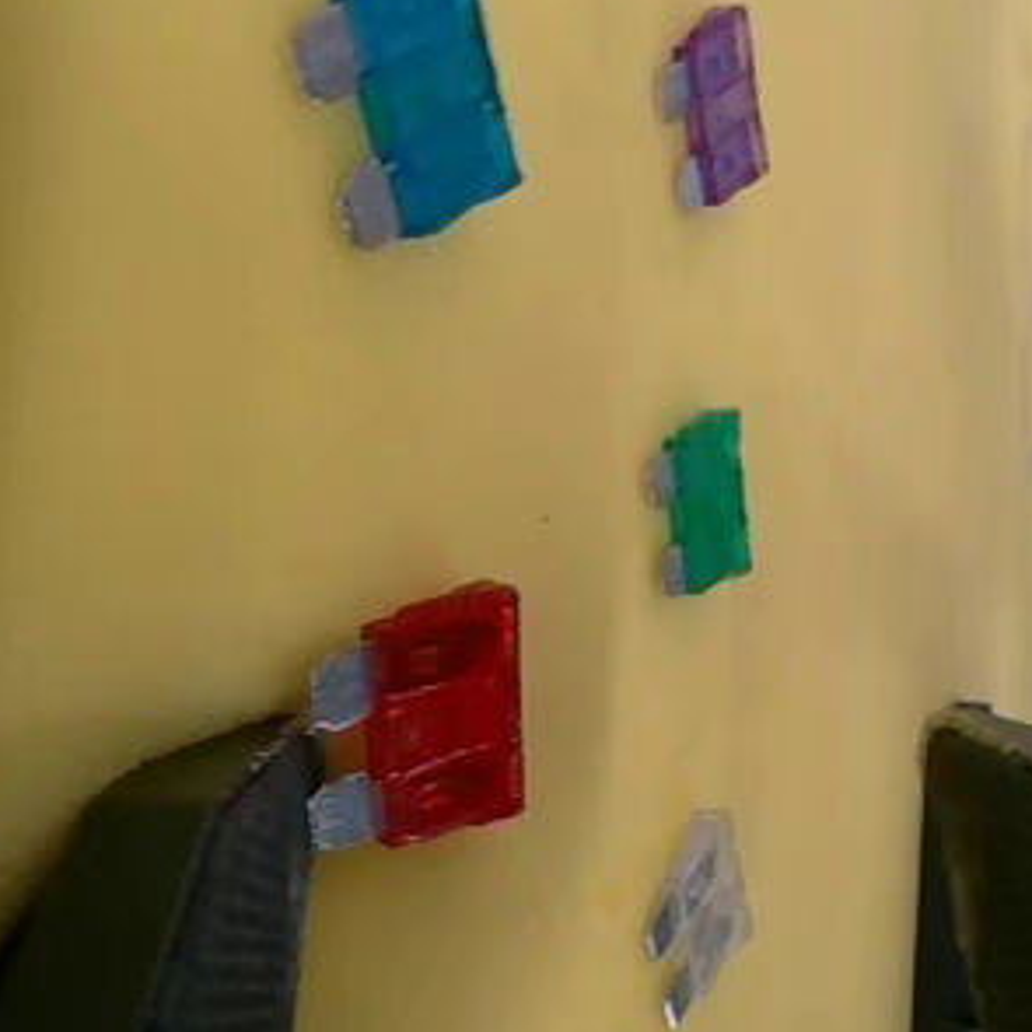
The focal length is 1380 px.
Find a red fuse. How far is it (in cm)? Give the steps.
Location: (428, 680)
Edge pixels: (411, 605), (417, 839)
Apparent size = sqrt((417 - 411)^2 + (839 - 605)^2) = 234 px
Actual size ≈ 1.7 cm
Distance = focal length * actual size / apparent size = 1380 * 1.7 / 234 = 10.0 cm
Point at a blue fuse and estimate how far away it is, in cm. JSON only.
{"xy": [397, 40], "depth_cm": 9.5}
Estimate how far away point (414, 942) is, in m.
0.107
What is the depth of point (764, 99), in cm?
17.1
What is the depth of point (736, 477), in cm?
15.5
